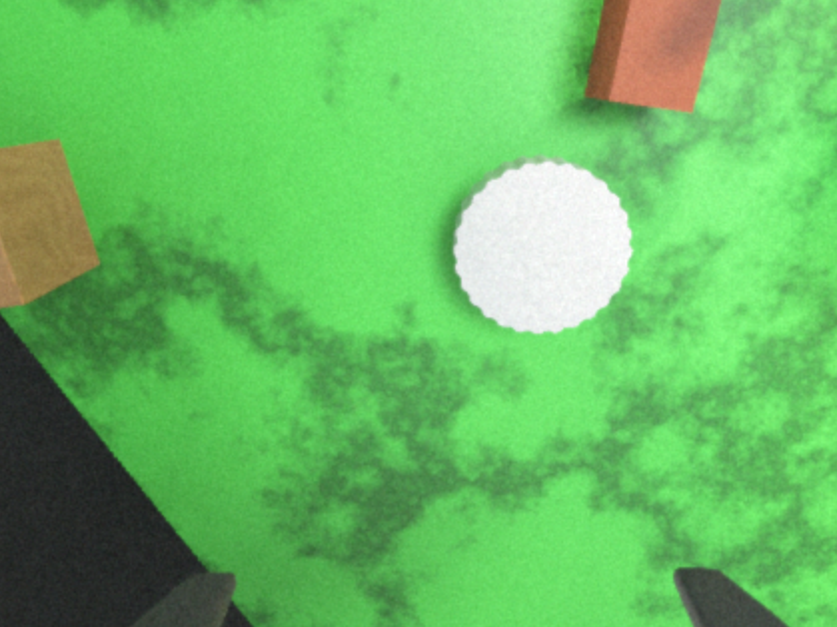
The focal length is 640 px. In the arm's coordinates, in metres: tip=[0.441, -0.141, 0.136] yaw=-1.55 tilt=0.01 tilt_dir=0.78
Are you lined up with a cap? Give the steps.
Cap: at (540, 244)
Spot straight below the gripper: (451, 331)
Gap right in the picture ≈ 0.027 m
Gap up in the picture ≈ 0.034 m
Picture right, in the arm's axes = (cos(yaw), sin(yaw)) = (cos(-1.55), sin(-1.55)) = (0.021, -1.000)
Picture up, in the arm's axes = (-sin(yaw), cos(yaw)) = (1.000, 0.021)
Move = gap right × picture right + gap up × picture up = 0.027 × (0.021, -1.000) + 0.034 × (1.000, 0.021) = (0.035, -0.026) m
Goal = tip + move = (0.441, -0.141) + (0.035, -0.026) = (0.476, -0.167) m
Length of the move = √(0.035² + (-0.026)²) = 0.044 m
Lined up (within 0.02 m)? 0.044 ≥ 0.02, so no
